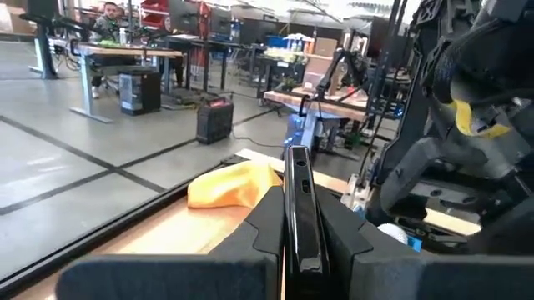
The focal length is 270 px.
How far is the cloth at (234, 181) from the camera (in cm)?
54.7
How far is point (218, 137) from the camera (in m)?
3.224
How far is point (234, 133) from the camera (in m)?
3.486
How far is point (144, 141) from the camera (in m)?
2.860
